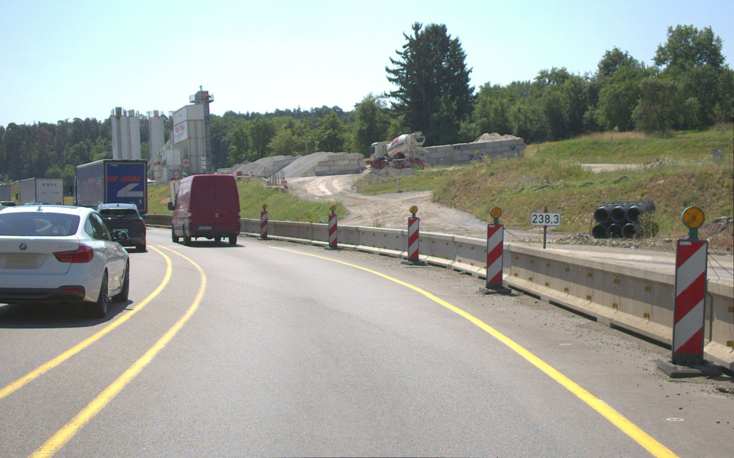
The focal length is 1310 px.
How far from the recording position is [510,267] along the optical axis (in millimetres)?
22636

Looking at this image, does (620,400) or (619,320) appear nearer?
(620,400)

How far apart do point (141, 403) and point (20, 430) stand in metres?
1.38

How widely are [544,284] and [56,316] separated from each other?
337 inches

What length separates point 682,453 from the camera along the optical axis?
26.4 ft

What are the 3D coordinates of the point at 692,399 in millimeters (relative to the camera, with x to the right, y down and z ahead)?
(2566, 1358, 10238)

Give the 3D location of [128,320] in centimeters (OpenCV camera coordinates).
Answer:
(-303, 122, 1677)

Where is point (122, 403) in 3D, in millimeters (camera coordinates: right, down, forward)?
(-1832, 1349, 9926)

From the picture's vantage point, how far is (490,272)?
2710 centimetres

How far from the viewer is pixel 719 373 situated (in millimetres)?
11456

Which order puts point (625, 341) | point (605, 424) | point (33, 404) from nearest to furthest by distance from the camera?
point (605, 424) < point (33, 404) < point (625, 341)

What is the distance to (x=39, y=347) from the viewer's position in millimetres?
13826

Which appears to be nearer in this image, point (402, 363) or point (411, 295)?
point (402, 363)

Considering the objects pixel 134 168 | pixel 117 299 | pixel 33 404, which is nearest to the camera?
pixel 33 404

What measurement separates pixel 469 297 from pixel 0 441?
13592mm

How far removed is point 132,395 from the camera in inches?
401

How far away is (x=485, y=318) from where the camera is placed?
56.9 feet

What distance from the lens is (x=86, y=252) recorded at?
630 inches

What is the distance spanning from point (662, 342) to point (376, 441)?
22.2 ft

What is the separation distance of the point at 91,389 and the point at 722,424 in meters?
4.95

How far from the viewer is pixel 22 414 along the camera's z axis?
933cm

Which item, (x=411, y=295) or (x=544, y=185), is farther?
(x=544, y=185)

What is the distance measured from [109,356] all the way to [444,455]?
567cm
